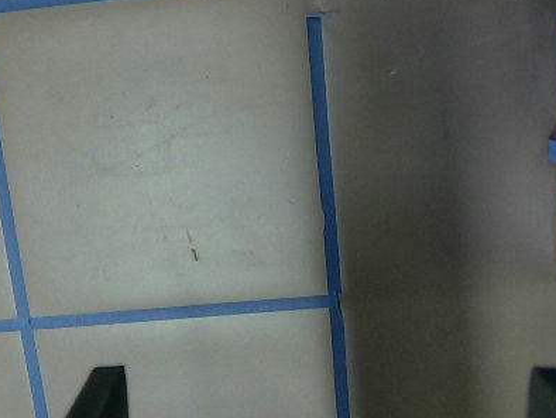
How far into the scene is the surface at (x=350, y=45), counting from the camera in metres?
0.450 m

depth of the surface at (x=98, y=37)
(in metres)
0.454 m

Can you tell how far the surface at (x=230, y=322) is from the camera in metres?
0.503 m

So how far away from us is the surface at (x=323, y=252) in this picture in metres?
0.487 m

